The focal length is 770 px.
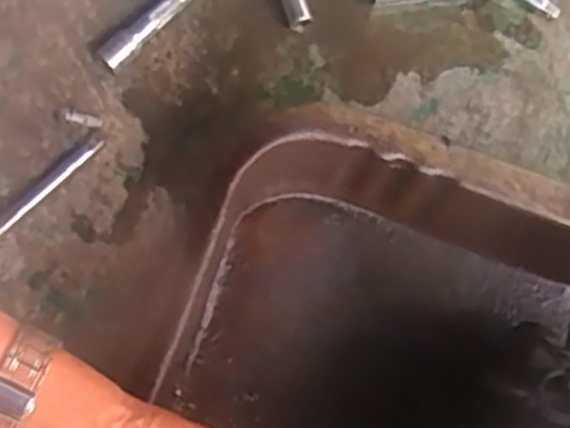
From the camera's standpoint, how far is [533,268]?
51.8cm

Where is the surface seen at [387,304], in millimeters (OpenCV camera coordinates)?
(67, 59, 519)

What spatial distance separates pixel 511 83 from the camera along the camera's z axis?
1.862ft

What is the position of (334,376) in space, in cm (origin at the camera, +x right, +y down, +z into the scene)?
(3.1, 10.4, 50.4)

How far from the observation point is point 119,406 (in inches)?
13.04

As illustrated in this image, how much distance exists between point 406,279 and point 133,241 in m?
0.186

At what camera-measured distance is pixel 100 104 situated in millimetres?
538

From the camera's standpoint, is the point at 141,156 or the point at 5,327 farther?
the point at 141,156

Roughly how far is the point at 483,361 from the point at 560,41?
24.4 cm

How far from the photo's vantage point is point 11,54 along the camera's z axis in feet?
1.773

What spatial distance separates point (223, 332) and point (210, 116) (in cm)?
15.2

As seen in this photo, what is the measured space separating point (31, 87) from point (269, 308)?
23.0cm

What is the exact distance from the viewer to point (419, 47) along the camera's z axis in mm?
567

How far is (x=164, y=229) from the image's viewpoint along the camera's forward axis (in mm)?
526

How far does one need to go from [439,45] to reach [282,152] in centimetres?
16.3

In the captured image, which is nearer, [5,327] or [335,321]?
[5,327]

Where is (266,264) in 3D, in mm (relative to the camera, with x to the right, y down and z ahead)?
(-13, 33, 515)

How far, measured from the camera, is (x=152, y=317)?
0.507m

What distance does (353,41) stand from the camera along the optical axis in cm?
56.2

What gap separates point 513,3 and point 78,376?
0.424 meters

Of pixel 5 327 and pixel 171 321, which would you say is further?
pixel 171 321
